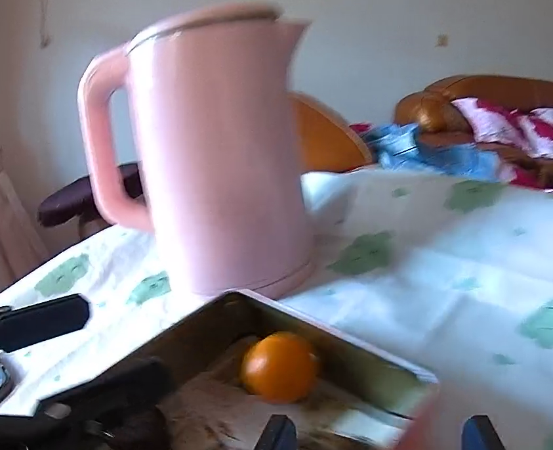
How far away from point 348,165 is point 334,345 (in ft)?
3.520

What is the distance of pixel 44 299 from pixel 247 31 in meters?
0.316

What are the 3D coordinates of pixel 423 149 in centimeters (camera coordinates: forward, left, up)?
(133.4, -49.5, 28.0)

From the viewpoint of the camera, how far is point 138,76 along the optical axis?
286 mm

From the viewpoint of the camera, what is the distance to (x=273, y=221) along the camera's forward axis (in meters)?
0.312

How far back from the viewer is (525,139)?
6.849 feet

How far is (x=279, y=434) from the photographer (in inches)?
3.86

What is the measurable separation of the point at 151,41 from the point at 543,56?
140.98 inches

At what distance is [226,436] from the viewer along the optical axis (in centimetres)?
19.8

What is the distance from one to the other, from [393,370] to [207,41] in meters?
0.235

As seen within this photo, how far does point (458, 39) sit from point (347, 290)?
290.6cm

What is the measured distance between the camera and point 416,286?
0.989ft

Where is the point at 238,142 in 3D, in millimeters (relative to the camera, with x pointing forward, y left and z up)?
(285, 29, 59)

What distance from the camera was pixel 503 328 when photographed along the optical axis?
238mm

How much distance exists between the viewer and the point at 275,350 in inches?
8.07

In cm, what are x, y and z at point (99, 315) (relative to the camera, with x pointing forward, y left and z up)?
(35.0, 17.1, -7.3)

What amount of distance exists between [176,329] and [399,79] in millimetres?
2674

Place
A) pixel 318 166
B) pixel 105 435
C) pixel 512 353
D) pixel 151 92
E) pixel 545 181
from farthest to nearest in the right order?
pixel 545 181 > pixel 318 166 > pixel 151 92 > pixel 512 353 > pixel 105 435

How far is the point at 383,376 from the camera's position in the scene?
0.179 m

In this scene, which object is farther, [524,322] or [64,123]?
[64,123]

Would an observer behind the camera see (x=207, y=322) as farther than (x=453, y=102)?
No

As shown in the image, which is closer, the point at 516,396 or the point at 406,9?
the point at 516,396

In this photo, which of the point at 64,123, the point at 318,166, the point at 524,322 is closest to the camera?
the point at 524,322
